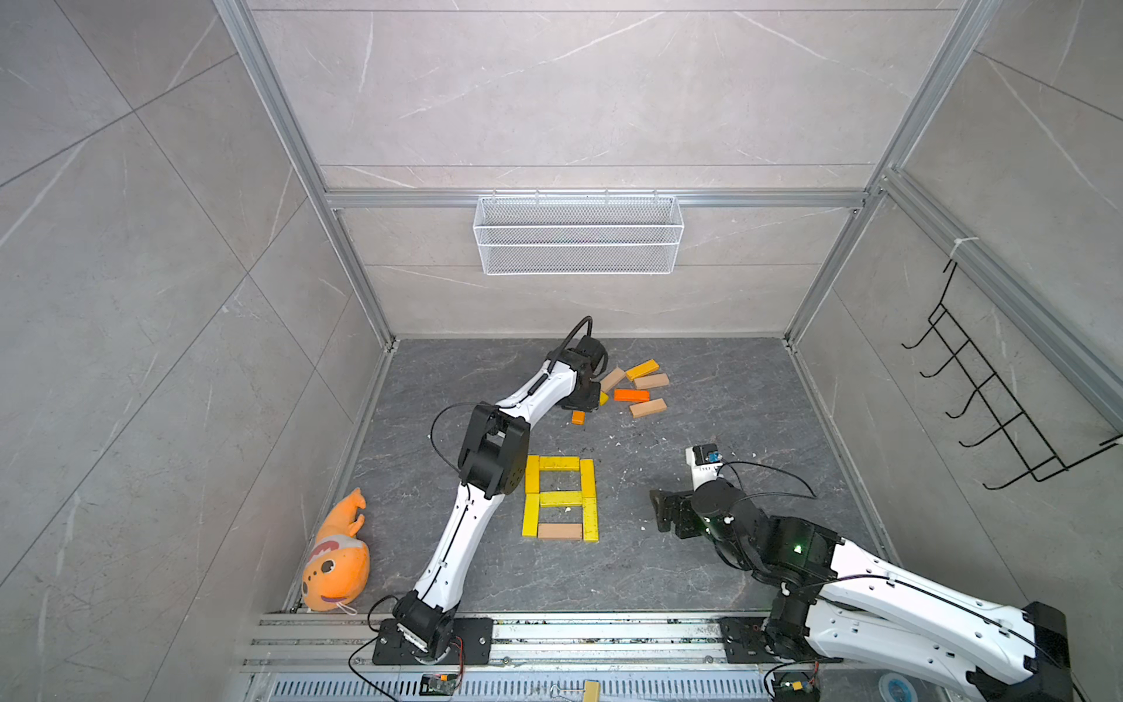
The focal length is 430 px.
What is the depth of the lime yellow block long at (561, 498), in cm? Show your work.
Real span ≈ 9.4 cm
Edge pixels: (539, 498), (583, 498)
Span in pixels = 583 - 539 = 44 px
Depth = focal length * real span / span in pixels = 430 * 9.4 / 44 = 91.9 cm
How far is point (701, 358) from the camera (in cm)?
118.2
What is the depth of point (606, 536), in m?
0.872
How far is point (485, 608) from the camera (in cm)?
78.8
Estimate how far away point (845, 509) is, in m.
0.913
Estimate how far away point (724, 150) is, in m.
0.871
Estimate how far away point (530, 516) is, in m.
0.887
